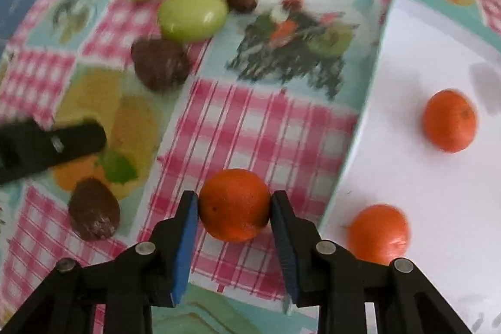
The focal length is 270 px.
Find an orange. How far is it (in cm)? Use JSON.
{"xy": [233, 199], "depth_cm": 10.7}
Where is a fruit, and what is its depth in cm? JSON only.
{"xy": [378, 234], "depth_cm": 10.7}
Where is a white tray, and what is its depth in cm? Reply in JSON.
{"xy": [454, 187], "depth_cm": 12.7}
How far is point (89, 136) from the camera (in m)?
0.121
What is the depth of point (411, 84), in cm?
15.2
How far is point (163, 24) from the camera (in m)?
0.167
